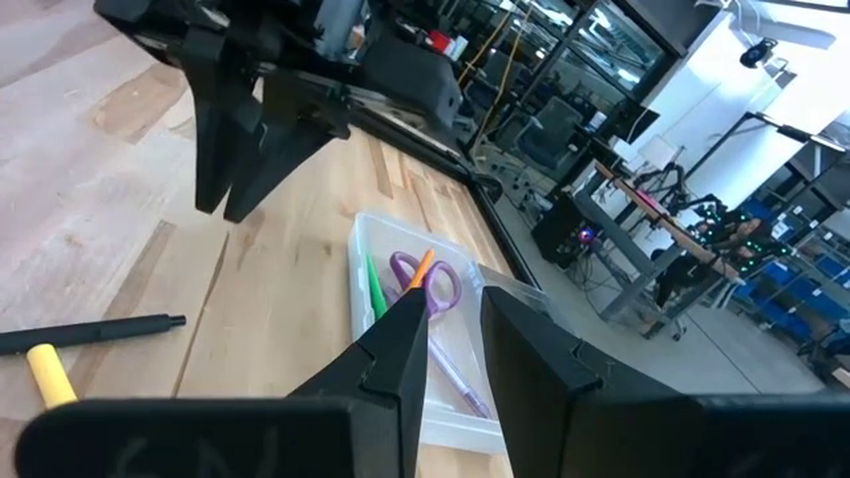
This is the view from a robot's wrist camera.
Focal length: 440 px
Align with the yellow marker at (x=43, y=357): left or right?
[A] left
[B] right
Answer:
A
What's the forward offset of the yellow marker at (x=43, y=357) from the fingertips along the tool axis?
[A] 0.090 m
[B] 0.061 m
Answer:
B
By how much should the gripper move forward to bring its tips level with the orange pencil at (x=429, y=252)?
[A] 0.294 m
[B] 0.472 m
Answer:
A
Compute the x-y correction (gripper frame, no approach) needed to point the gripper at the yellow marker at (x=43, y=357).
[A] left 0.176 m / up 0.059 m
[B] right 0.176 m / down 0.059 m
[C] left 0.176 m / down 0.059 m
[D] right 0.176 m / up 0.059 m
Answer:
C
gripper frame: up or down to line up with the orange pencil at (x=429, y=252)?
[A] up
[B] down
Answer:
B
